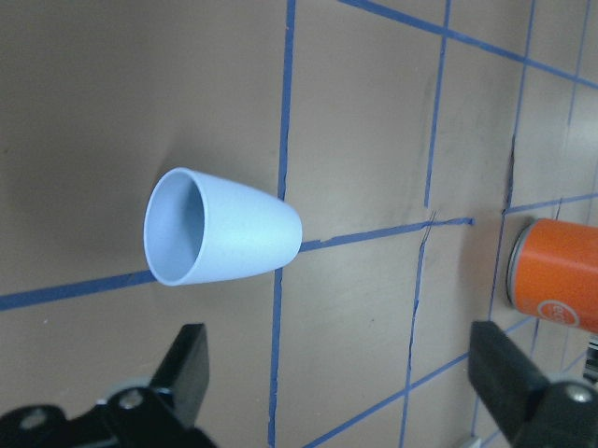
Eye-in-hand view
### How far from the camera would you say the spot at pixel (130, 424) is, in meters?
Around 0.090 meters.

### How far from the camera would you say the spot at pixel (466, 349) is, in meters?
Around 0.732 meters.

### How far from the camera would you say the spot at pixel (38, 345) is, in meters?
Around 0.291 meters.

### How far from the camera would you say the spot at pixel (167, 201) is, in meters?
Around 0.317 meters.

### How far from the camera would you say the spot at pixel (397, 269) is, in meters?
Around 0.554 meters.

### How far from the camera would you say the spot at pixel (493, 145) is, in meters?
Around 0.666 meters.

